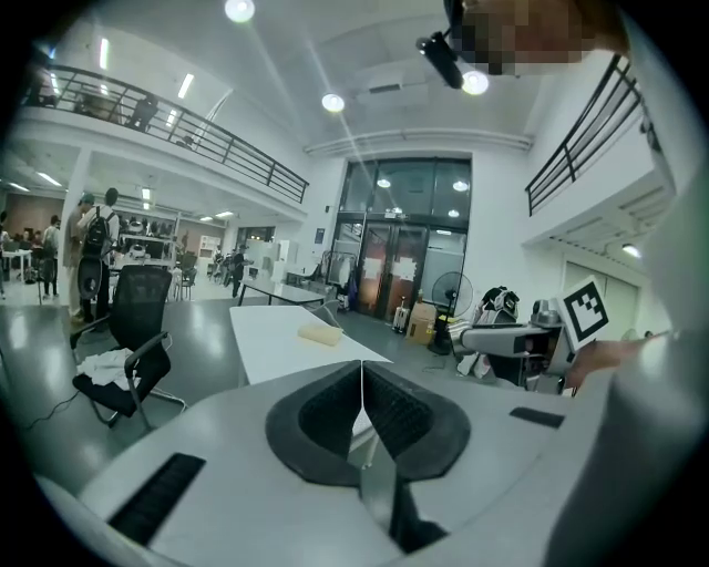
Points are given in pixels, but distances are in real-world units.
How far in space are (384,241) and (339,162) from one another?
2815 mm

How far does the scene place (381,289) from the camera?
3.948 m

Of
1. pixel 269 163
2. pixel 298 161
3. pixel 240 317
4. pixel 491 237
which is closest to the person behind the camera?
pixel 240 317

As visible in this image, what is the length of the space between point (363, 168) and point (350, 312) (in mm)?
4046

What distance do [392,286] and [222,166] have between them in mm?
4404

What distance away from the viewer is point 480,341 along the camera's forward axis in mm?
168

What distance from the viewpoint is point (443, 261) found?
136.12 inches

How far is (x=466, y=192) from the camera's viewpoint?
3210mm

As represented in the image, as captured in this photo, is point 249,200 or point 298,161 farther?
point 298,161

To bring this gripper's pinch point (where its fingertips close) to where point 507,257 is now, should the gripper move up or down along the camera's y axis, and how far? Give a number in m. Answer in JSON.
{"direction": "up", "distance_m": 0.539}

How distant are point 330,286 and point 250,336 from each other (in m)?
3.182

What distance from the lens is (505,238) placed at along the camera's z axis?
2.647 metres

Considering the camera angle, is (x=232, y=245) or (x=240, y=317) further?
(x=232, y=245)

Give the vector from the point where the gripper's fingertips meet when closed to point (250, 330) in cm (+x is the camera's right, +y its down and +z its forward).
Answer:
(-58.4, 21.2, 69.3)

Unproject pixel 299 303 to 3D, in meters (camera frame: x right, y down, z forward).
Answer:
(-0.607, 0.235, 1.710)

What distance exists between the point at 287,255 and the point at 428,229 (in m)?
3.763

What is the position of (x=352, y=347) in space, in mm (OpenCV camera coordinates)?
(-21, 343, 841)

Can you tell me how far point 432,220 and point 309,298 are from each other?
3.232 meters

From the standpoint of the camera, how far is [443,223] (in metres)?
3.436

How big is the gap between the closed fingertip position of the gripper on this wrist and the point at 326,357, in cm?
67.4

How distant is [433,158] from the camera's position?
350.4 cm

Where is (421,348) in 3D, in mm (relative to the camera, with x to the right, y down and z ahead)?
(1131, 1166, 2708)

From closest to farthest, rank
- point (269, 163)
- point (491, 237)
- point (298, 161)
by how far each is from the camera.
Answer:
point (491, 237), point (269, 163), point (298, 161)

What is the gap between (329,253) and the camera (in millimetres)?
4424

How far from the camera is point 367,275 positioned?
4.107 meters

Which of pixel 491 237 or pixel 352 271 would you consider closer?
pixel 491 237

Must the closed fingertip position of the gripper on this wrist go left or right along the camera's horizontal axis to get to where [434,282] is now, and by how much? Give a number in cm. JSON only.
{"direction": "right", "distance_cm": 171.6}
